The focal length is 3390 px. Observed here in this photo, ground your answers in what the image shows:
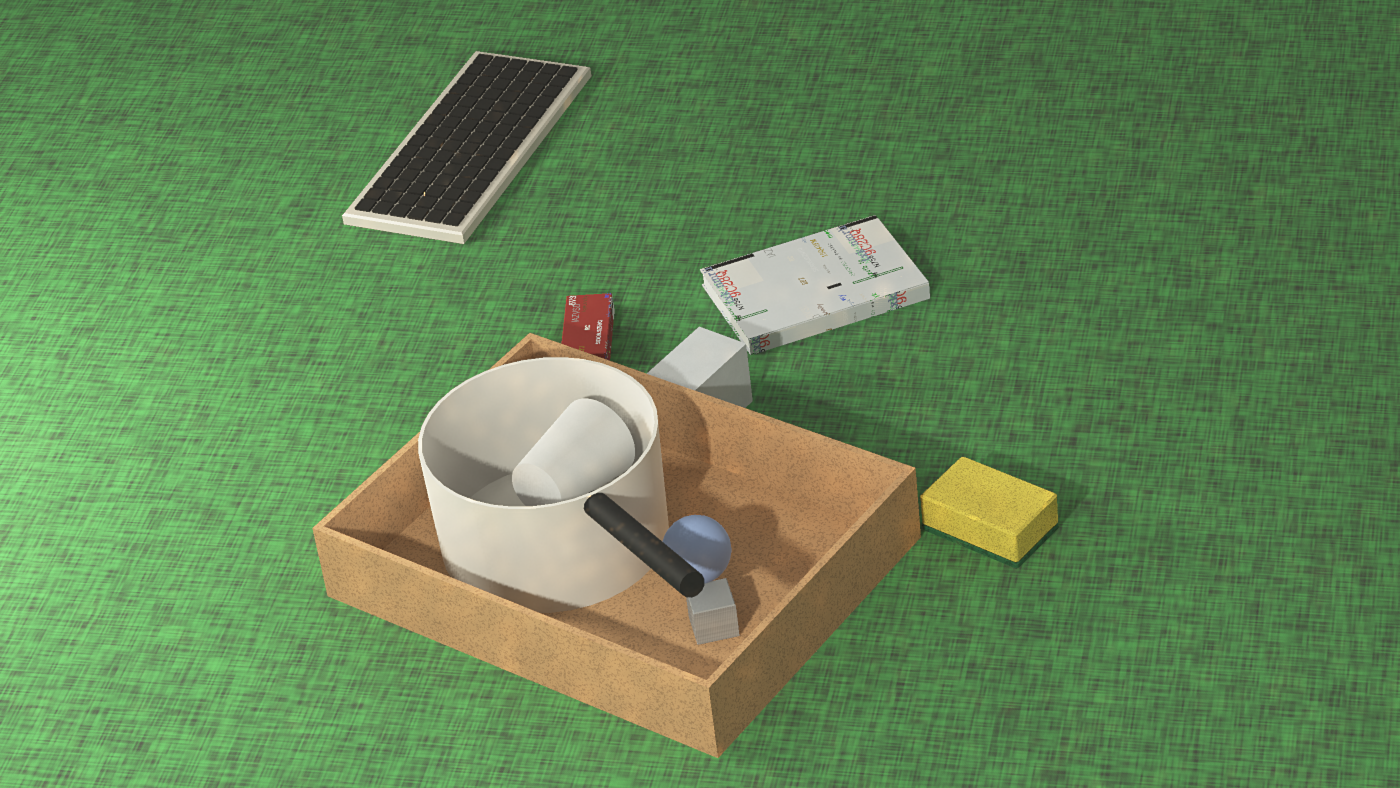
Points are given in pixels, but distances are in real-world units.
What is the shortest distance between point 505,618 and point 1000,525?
41.3 centimetres

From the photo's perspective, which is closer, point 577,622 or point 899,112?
point 577,622

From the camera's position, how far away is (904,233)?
317.4 cm

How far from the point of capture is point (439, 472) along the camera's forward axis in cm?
286.1

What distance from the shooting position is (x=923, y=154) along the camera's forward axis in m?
3.275

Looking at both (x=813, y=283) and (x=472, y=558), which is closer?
(x=472, y=558)

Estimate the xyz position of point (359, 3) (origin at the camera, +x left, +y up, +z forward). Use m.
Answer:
(0.362, 0.415, 3.604)

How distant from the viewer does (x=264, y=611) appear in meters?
2.838

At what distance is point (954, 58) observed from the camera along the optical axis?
11.167 feet

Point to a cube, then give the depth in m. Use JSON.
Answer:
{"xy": [713, 613], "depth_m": 2.729}

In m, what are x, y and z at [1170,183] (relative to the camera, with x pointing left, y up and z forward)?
(-0.444, 0.199, 3.195)

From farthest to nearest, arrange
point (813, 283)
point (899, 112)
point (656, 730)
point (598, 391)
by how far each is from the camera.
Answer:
point (899, 112)
point (813, 283)
point (598, 391)
point (656, 730)

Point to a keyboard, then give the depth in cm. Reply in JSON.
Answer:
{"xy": [467, 147], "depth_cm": 333.3}

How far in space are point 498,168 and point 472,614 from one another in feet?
2.268

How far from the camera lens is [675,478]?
2918 mm

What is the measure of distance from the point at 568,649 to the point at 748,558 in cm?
21.4

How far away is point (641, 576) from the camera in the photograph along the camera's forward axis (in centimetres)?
281.8

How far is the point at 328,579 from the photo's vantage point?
2.830 m

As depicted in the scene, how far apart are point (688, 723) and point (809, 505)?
11.77 inches
